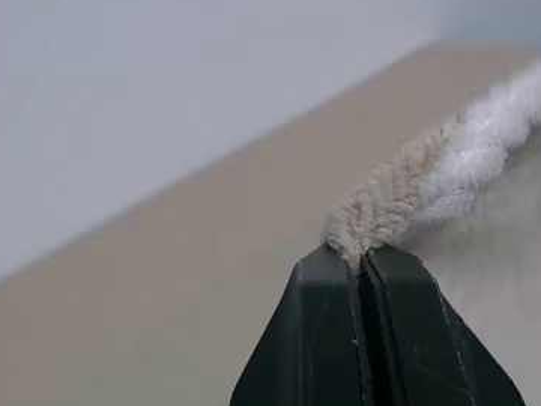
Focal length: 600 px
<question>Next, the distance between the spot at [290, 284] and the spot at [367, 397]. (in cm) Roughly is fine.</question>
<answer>roughly 2 centimeters</answer>
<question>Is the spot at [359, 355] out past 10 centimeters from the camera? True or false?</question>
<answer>false</answer>
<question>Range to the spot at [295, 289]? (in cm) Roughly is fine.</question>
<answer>roughly 8 centimeters</answer>
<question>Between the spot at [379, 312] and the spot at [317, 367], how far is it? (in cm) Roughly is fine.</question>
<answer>roughly 1 centimeter</answer>
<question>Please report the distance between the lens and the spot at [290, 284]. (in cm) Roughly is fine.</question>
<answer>roughly 8 centimeters</answer>
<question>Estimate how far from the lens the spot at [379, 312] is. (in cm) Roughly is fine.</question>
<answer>roughly 7 centimeters</answer>
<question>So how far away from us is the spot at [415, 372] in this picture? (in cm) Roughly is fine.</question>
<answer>roughly 6 centimeters</answer>
